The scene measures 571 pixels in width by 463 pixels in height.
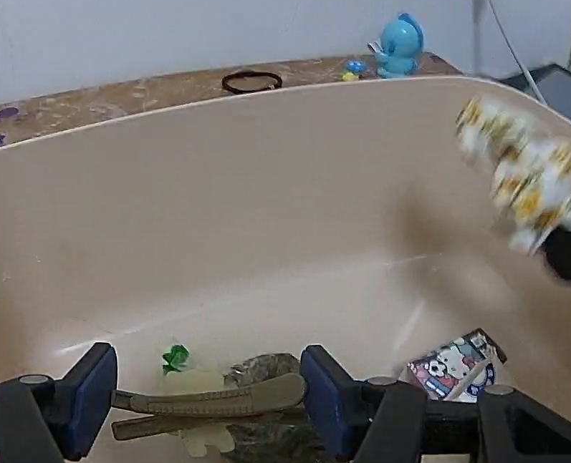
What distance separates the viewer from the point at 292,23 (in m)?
0.56

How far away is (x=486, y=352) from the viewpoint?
0.25 metres

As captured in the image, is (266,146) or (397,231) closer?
(266,146)

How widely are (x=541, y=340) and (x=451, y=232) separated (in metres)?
0.09

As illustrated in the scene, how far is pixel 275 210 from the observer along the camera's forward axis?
27.5 cm

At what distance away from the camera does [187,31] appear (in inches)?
20.64

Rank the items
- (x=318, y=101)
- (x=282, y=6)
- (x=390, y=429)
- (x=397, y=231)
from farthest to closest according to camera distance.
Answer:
(x=282, y=6)
(x=397, y=231)
(x=318, y=101)
(x=390, y=429)

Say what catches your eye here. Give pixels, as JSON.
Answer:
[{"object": "hair clip", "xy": [209, 402]}]

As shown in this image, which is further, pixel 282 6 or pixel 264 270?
pixel 282 6

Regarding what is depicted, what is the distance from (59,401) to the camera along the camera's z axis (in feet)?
0.32

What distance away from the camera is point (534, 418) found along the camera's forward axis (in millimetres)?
86

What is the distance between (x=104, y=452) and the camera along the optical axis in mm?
216

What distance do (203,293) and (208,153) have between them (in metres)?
0.08

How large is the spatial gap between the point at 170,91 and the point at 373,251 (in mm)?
293

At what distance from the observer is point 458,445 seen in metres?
0.09

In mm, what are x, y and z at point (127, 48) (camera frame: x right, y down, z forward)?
(-158, -190, 510)

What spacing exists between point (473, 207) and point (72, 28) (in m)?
0.41

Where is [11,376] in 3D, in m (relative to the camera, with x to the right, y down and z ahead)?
(-0.126, 0.069, 0.219)
